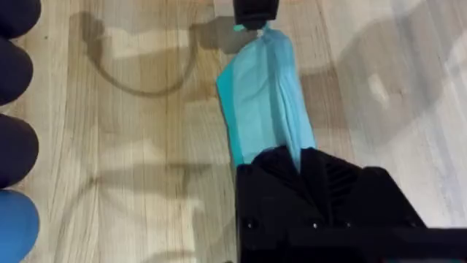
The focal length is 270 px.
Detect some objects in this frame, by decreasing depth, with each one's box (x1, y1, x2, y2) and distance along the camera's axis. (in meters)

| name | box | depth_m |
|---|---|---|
| black cup | [0, 114, 39, 188] | 0.251 |
| blue cup | [0, 190, 39, 263] | 0.237 |

